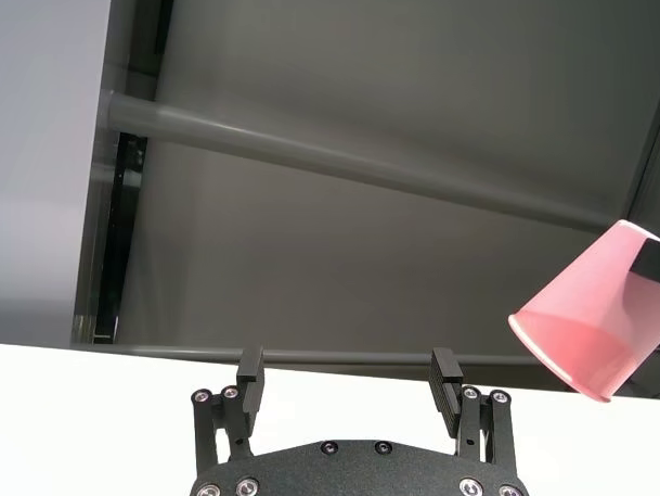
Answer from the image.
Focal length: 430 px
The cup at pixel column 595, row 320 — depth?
21.4 cm.
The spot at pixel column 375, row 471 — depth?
10.6 cm.
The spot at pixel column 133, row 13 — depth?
70.5 cm.
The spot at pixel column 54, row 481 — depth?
24.9 cm.
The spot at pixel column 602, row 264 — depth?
21.7 cm.
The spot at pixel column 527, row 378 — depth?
123.9 cm.
